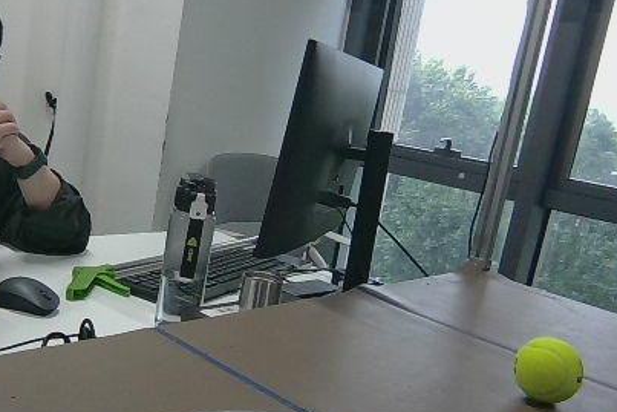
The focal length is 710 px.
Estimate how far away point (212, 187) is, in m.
1.045
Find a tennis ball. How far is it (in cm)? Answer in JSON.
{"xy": [547, 362], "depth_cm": 72.4}
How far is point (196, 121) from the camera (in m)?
2.523
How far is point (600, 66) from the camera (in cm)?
252.8
